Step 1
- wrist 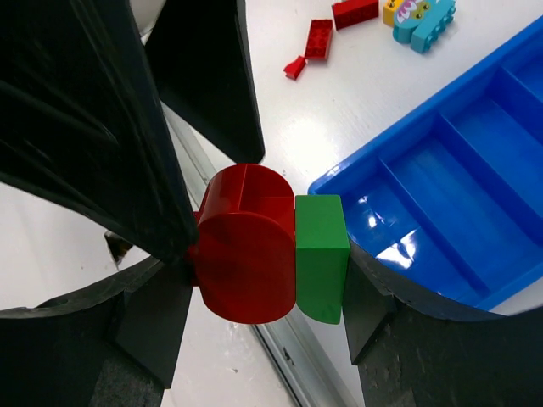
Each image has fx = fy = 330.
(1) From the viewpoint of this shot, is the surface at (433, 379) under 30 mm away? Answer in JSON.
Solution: {"result": false}
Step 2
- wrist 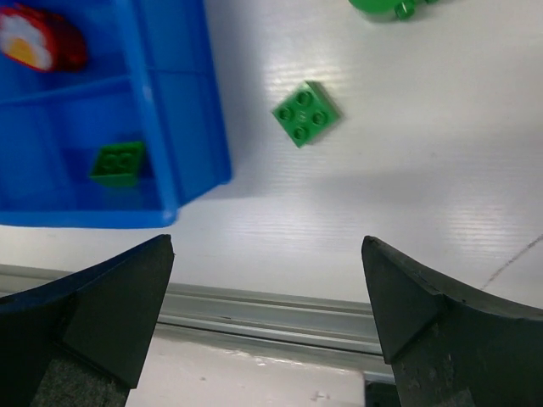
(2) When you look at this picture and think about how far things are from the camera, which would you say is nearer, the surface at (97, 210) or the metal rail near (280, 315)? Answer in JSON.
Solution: {"result": "surface at (97, 210)"}
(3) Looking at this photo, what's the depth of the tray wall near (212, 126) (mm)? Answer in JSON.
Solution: {"result_mm": 243}
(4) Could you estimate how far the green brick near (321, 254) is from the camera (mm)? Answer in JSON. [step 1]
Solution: {"result_mm": 117}
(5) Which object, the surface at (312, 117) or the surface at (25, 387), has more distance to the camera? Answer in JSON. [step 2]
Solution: {"result": "surface at (312, 117)"}
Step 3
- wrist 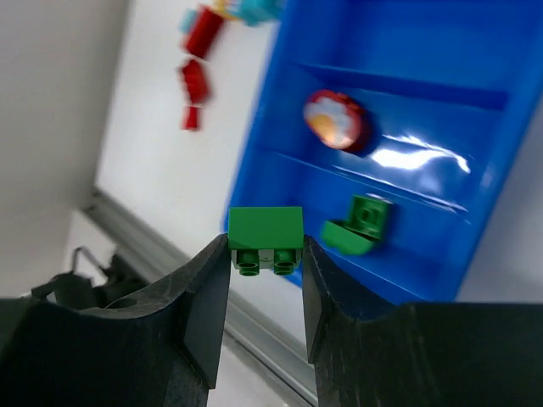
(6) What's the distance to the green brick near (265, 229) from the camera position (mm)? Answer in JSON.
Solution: {"result_mm": 137}
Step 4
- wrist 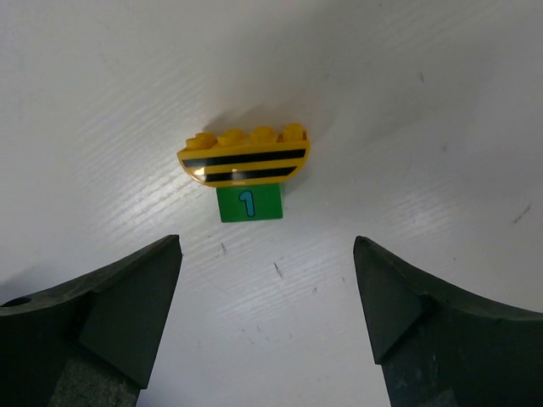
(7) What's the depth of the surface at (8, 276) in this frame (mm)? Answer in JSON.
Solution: {"result_mm": 223}
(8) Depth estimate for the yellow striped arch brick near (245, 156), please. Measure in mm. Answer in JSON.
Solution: {"result_mm": 153}
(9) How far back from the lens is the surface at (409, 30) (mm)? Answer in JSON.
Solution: {"result_mm": 160}
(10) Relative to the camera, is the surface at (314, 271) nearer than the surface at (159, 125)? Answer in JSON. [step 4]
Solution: {"result": false}
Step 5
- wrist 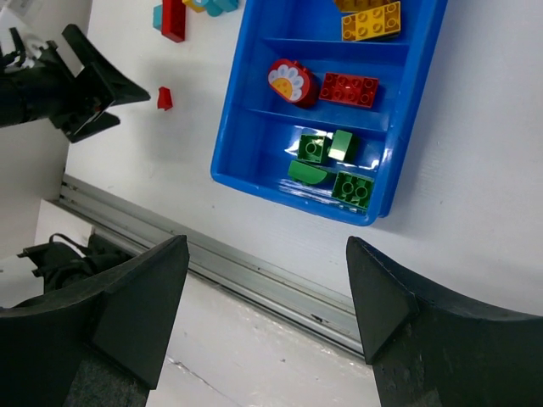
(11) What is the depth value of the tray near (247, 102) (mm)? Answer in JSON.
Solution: {"result_mm": 396}
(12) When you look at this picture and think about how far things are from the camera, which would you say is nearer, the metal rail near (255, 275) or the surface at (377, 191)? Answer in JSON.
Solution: {"result": "surface at (377, 191)"}
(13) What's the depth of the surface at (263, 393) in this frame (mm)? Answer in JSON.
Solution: {"result_mm": 448}
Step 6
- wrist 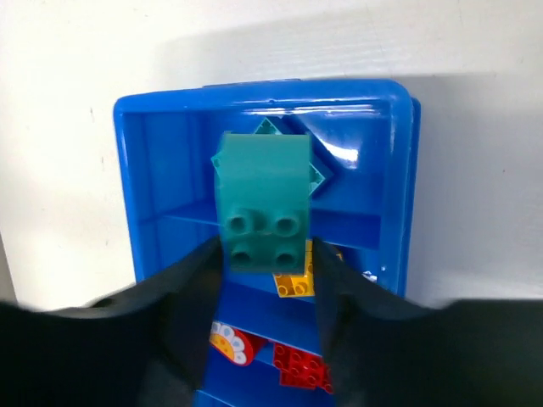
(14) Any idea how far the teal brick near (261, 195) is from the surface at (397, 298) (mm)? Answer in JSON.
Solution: {"result_mm": 62}
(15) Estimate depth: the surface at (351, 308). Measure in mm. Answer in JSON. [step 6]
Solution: {"result_mm": 73}
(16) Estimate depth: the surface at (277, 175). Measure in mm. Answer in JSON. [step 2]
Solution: {"result_mm": 259}
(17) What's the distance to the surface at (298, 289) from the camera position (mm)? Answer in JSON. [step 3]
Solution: {"result_mm": 363}
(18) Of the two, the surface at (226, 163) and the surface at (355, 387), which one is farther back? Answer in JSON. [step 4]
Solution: {"result": "surface at (355, 387)"}
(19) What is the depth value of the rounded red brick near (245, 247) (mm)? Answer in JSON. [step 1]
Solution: {"result_mm": 114}
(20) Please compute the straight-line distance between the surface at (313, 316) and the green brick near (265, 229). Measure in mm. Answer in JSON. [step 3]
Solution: {"result_mm": 50}
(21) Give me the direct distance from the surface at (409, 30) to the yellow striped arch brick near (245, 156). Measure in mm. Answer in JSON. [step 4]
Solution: {"result_mm": 100}
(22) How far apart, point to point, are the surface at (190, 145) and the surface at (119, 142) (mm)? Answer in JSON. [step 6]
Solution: {"result_mm": 64}
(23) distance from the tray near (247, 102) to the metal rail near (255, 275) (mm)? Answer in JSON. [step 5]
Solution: {"result_mm": 233}
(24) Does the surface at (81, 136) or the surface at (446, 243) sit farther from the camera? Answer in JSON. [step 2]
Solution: {"result": "surface at (81, 136)"}
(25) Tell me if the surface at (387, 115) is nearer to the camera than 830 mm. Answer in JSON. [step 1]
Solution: {"result": true}
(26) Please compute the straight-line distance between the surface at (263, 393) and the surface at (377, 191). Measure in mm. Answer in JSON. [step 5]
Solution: {"result_mm": 326}
